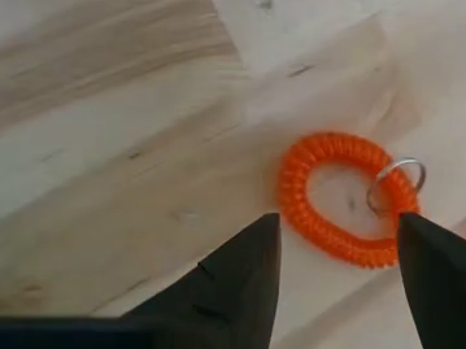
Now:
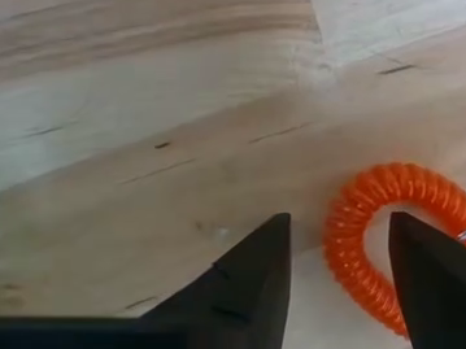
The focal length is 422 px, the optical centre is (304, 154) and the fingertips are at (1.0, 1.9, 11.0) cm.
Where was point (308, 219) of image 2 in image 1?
[261, 191]
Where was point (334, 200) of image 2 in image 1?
[278, 170]
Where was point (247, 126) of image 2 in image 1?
[197, 130]
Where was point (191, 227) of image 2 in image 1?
[166, 217]
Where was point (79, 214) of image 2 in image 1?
[78, 220]
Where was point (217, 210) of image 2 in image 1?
[186, 200]
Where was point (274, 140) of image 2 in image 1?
[222, 137]
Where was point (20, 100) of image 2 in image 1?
[21, 138]
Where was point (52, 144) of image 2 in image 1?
[50, 168]
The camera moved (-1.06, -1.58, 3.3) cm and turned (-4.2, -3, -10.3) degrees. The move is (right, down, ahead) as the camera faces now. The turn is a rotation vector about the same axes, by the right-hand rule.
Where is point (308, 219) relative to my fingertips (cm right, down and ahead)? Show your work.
Match in image 1: (261, 191)
Lens distortion: small
Without the rotation = (261, 191) rotated by (4.2, 3, 10.3) degrees = (280, 154)
Shift in y = 154 − 219 = -65 px
Pixels from centre = 154 − 154 = 0 px
Depth = (focal length × move down − pixels from centre × move ahead) ÷ shift = (422 × (-1.58) − 0 × 3.3) ÷ (-65) = (-666.76 − 0) ÷ (-65) = -666.76 ÷ (-65) = 10.3 cm
Right of the camera = (x − centre x) × depth ÷ focal length = (308 − 304) × 10.3 ÷ 422 = 0.1 cm
Down from the camera = (y − centre y) × depth ÷ focal length = (219 − 154) × 10.3 ÷ 422 = 1.6 cm
Offset = (right, down, depth) − fingertips = (0.1, 1.6, 10.3) − (1.0, 1.9, 11.0) = (-0.9, -0.3, -0.7) cm
Between the fingers? yes
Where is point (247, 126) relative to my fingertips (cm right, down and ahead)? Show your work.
Match in image 1: (197, 130)
Lens distortion: small
Without the rotation = (197, 130) rotated by (4.2, 3, 10.3) degrees = (228, 83)
Shift in y = 83 − 126 = -43 px
Pixels from centre = 83 − 154 = -71 px
Depth = (focal length × move down − pixels from centre × move ahead) ÷ shift = (422 × (-1.58) − (-71) × 3.3) ÷ (-43) = (-666.76 − (-234.3)) ÷ (-43) = -432.46 ÷ (-43) = 10.1 cm
Right of the camera = (x − centre x) × depth ÷ focal length = (247 − 304) × 10.1 ÷ 422 = -1.4 cm
Down from the camera = (y − centre y) × depth ÷ focal length = (126 − 154) × 10.1 ÷ 422 = -0.7 cm
Offset = (right, down, depth) − fingertips = (-1.4, -0.7, 10.1) − (1.0, 1.9, 11.0) = (-2.4, -2.6, -0.9) cm
Between the fingers? no
